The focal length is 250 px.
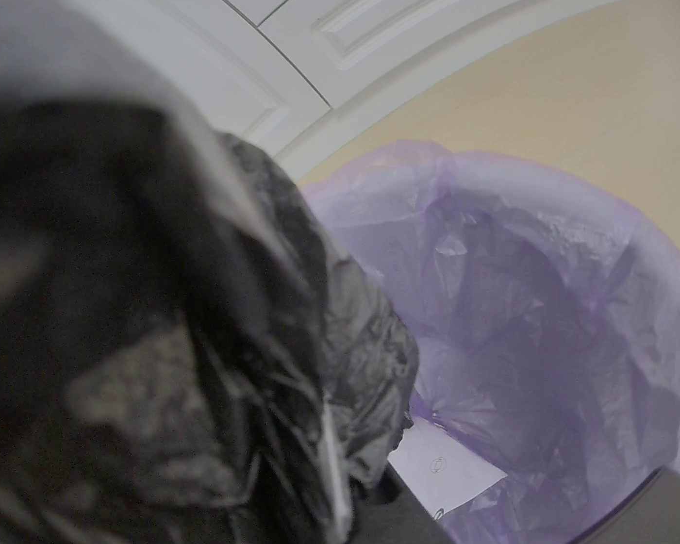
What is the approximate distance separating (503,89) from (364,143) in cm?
25.8

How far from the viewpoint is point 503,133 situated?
301 millimetres

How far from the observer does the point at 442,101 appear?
14.67 inches

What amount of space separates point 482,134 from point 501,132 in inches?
1.09

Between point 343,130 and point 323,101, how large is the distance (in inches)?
3.04

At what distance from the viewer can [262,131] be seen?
0.389m

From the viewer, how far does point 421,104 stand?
39.6 cm

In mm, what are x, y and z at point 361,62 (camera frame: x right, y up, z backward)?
(41, 323, -324)

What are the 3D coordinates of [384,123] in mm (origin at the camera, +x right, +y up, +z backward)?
(87, 274, -431)

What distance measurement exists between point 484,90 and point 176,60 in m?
0.468

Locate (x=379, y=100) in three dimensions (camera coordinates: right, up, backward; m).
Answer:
(0.077, 0.304, -0.400)

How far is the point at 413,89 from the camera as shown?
1.287 ft

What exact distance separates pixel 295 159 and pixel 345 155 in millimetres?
97

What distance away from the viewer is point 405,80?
0.374 meters

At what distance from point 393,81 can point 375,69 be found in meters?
0.048

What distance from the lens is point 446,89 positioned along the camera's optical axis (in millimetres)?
374

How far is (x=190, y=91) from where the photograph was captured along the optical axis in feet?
0.936

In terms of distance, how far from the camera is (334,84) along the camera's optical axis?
347mm
